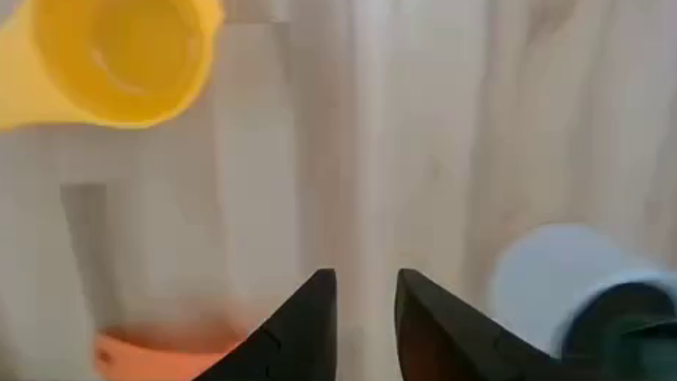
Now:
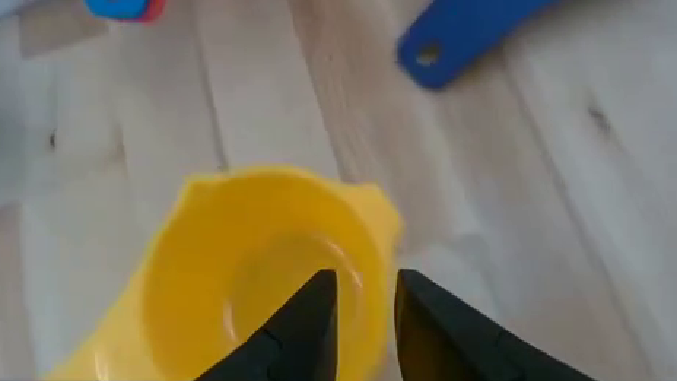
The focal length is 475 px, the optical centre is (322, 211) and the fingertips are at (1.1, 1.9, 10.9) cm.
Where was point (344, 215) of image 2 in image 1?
out of view
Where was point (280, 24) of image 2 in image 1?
out of view
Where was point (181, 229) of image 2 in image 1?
out of view
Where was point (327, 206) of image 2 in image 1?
out of view
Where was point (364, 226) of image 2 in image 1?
[198, 13]
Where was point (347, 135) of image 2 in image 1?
out of view
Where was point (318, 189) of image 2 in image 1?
out of view
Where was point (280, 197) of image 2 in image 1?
out of view
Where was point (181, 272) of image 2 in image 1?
[59, 13]
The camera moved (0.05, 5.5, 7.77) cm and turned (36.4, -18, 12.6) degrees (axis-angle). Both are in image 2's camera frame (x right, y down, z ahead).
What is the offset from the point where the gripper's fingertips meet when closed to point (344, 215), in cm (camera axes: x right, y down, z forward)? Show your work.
Same point in image 1: out of view, so can't triangulate
Depth ≈ 14.6 cm
Right of the camera = (x - centre x) * depth / focal length = (344 - 322) * 14.6 / 475 = 0.7 cm
Down from the camera = (y - centre y) * depth / focal length = (215 - 211) * 14.6 / 475 = 0.1 cm
From the fingertips = (right, down, depth) - fingertips = (0.7, 0.1, 14.6) - (1.1, 1.9, 10.9) = (-0.4, -1.8, 3.7) cm
Between the fingers? no
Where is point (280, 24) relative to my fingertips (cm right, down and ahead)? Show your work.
Same point in image 1: out of view, so can't triangulate
Depth ≈ 22.0 cm
Right of the camera = (x - centre x) * depth / focal length = (280 - 322) * 22.0 / 475 = -1.9 cm
Down from the camera = (y - centre y) * depth / focal length = (24 - 211) * 22.0 / 475 = -8.7 cm
From the fingertips = (right, down, depth) - fingertips = (-1.9, -8.7, 22.0) - (1.1, 1.9, 10.9) = (-3.0, -10.6, 11.1) cm
Between the fingers? no
